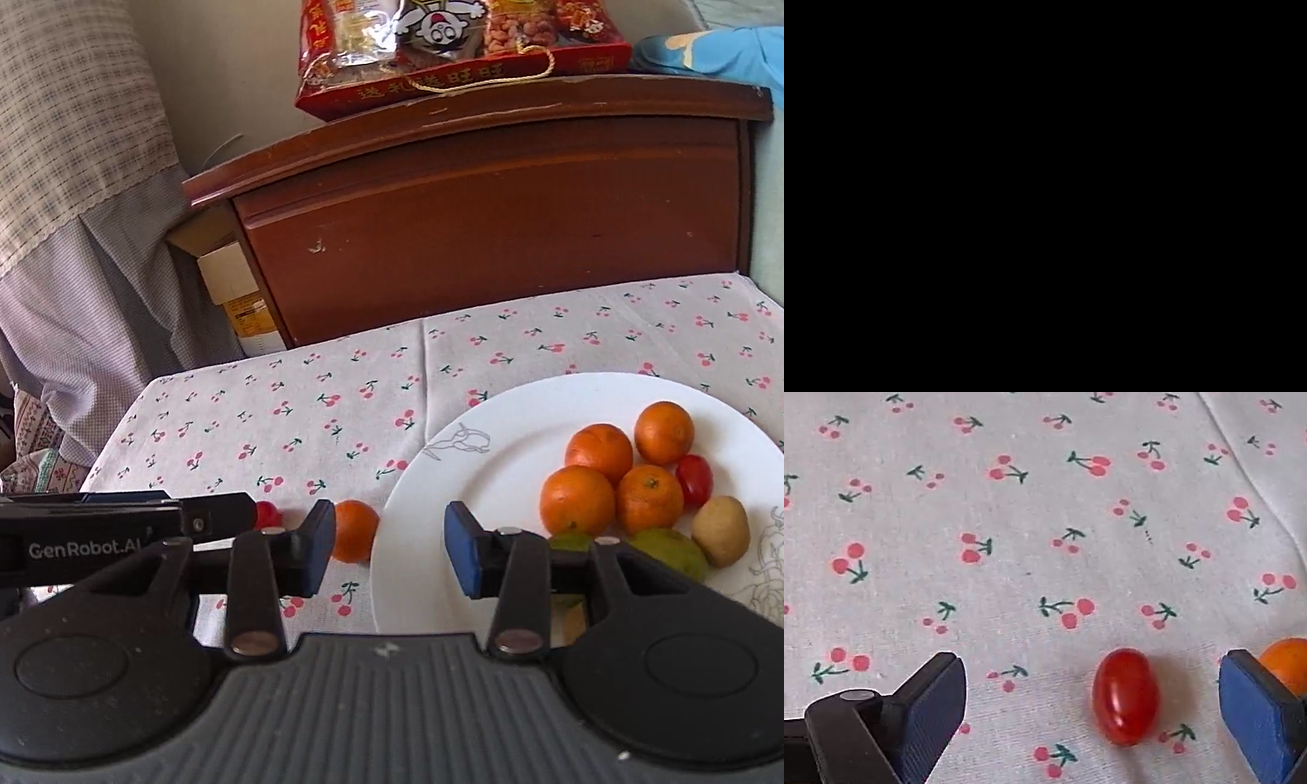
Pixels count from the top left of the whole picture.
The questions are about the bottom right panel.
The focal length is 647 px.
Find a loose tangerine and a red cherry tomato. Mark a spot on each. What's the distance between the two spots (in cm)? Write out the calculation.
Loose tangerine: at (1301, 663), depth ≈ 19.1 cm
Red cherry tomato: at (1125, 697), depth ≈ 18.1 cm
Gap across the image ≈ 5.6 cm
Depth gap = 19.1 - 18.1 = 1.0 cm
Straight-line distance = sqrt(gap across the image^2 + depth gap^2) = sqrt(5.6^2 + 1.0^2) = 5.7 cm
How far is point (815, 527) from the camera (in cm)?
22.1
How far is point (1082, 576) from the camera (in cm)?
22.8
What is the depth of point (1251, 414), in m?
0.314
